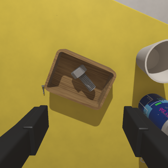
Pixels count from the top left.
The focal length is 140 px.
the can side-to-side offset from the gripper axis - 14.1 cm to the right
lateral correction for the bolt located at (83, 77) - 0.5 cm to the left
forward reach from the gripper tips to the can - 16.1 cm
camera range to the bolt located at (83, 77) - 32.0 cm
